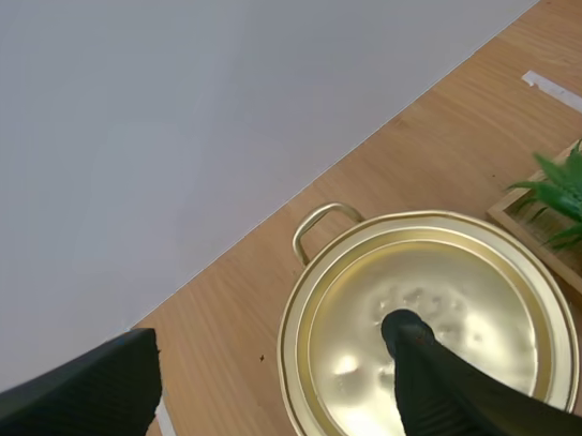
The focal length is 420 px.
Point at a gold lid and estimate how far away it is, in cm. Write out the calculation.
Pixel: (473, 306)
Endpoints: (290, 419), (546, 269)
Size in pixels = sqrt((546 - 290)**2 + (419 - 269)**2) = 297 px
Actual size ~ 17.1 cm
Distance from the camera = focal length * actual size / size in pixels = 420 * 17.1 / 297 = 24.2 cm
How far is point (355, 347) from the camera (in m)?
0.254
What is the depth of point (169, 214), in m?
0.348
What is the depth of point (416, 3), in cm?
33.5
